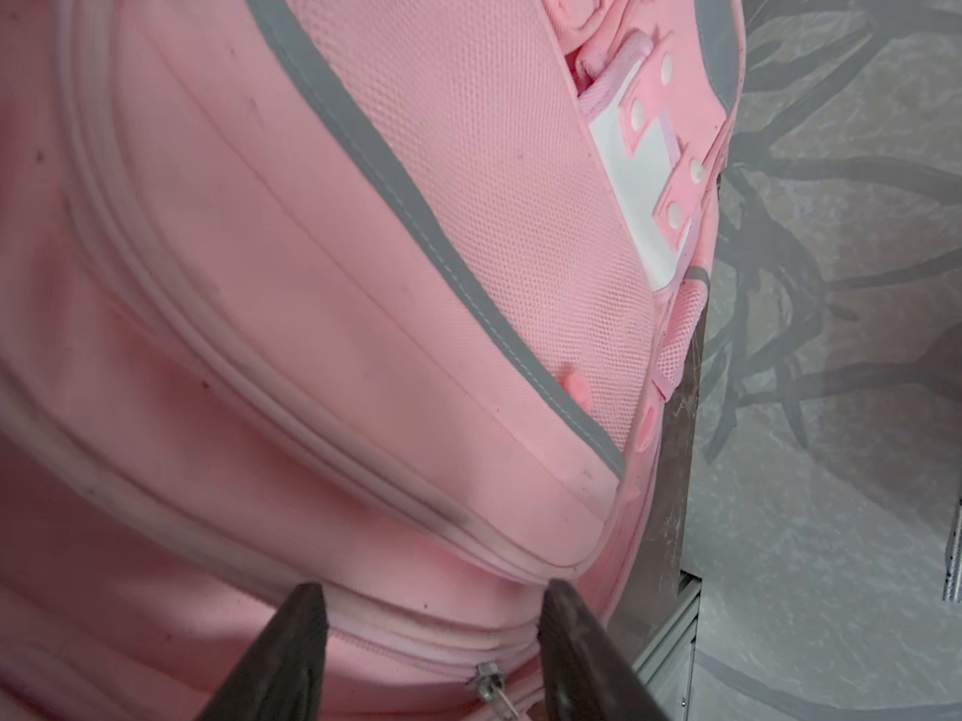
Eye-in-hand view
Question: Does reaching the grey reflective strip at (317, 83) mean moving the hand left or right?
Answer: Left.

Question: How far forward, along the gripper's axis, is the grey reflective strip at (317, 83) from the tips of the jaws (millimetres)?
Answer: About 33 millimetres.

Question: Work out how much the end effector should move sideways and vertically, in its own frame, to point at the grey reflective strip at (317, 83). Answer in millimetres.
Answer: Left by 22 millimetres, up by 91 millimetres.

